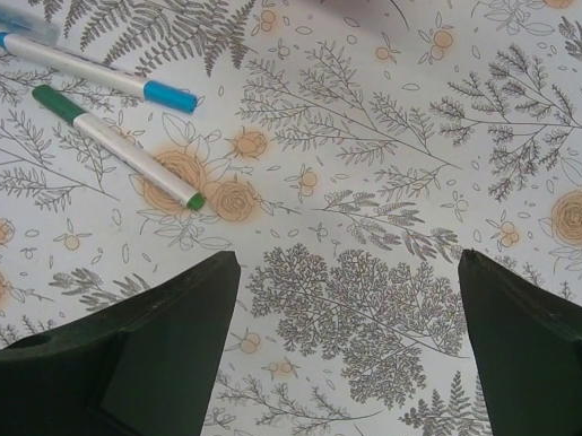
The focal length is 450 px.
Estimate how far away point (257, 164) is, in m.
0.29
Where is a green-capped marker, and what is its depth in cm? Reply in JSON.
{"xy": [86, 122], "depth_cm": 27.4}
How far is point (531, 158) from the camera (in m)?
0.31
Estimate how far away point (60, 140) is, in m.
0.28
